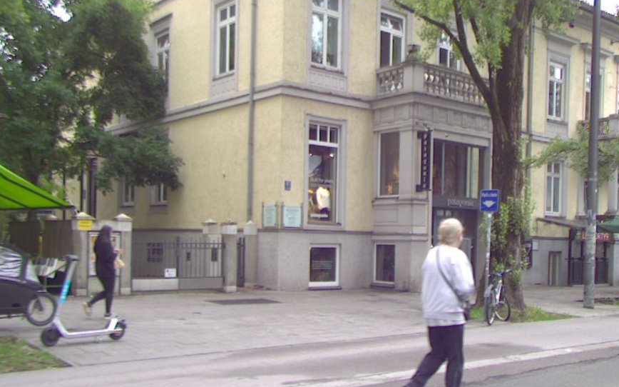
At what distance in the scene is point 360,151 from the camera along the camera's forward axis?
2151cm

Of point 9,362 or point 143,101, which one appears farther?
point 143,101

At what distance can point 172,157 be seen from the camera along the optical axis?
23.2 m

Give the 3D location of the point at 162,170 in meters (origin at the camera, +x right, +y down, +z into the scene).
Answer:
(-4.83, -0.70, 23.54)

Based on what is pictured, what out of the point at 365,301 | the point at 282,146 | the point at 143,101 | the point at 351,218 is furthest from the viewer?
the point at 143,101

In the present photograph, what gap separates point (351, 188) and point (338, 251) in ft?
6.18

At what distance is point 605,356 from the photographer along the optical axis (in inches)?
395

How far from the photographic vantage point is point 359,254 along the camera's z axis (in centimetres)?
2122

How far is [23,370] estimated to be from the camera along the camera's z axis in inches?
310

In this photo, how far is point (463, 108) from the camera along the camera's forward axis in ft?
71.5

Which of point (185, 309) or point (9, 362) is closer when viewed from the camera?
point (9, 362)

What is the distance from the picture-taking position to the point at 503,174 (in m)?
15.5

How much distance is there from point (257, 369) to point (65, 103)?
16.9 meters

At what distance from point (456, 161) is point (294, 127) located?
6.94 metres

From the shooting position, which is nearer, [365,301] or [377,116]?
[365,301]

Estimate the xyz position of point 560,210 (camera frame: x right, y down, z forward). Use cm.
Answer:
(1006, 68, 2831)

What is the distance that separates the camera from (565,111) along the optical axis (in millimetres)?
28709

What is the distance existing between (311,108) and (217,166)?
3736 mm

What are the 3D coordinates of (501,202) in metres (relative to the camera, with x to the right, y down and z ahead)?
(3.73, 0.17, 13.71)

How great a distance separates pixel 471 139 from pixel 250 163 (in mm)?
6950

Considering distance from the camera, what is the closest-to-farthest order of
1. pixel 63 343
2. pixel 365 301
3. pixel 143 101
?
pixel 63 343 < pixel 365 301 < pixel 143 101

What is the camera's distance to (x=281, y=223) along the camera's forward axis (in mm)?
19594

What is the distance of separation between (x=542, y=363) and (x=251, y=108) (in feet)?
43.2
